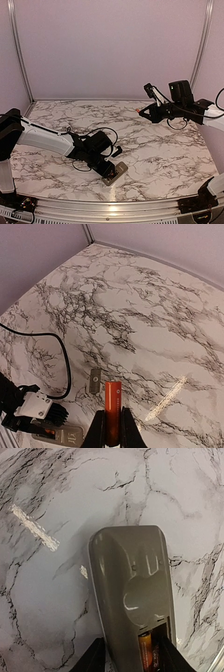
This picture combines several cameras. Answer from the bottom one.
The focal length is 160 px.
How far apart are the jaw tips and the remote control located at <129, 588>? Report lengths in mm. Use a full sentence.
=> Measured at the fingertips, my distance to the remote control located at <129, 588> is 43mm.
